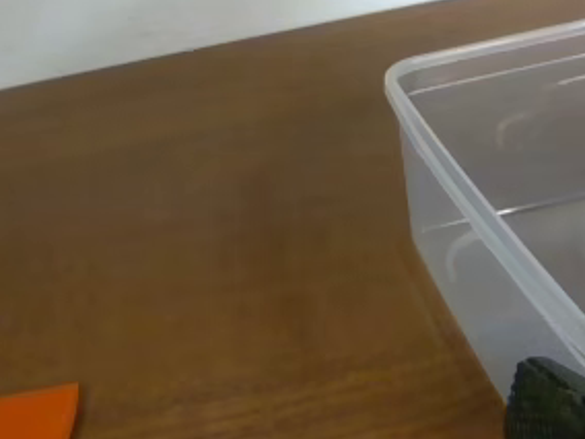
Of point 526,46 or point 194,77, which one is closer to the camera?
point 526,46

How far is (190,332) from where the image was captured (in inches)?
13.00

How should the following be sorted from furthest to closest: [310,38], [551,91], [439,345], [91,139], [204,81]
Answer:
1. [310,38]
2. [204,81]
3. [91,139]
4. [551,91]
5. [439,345]

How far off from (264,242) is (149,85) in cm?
23.8

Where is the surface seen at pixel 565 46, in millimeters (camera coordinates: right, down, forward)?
(124, -80, 320)

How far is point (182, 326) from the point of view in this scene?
33.4 centimetres

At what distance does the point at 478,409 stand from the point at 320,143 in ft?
0.703

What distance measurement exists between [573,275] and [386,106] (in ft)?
0.609

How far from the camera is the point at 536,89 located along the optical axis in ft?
1.091

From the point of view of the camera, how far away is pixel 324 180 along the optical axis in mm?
417

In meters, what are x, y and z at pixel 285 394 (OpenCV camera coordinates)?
(-0.004, 0.075, 0.298)

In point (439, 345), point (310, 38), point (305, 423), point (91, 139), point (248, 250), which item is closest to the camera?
point (305, 423)

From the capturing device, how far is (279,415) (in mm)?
291

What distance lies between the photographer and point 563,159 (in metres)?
0.362

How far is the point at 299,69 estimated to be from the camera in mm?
541

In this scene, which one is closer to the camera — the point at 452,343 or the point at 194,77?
the point at 452,343

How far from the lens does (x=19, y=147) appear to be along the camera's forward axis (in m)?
0.494

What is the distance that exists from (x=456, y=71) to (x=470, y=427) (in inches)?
6.08

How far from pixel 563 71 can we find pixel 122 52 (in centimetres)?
38.7

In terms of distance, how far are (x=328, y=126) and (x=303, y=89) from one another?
5.9cm

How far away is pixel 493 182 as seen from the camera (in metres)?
0.364

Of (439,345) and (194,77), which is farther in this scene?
(194,77)

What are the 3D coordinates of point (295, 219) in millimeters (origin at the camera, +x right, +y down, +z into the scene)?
(0, -1, 391)
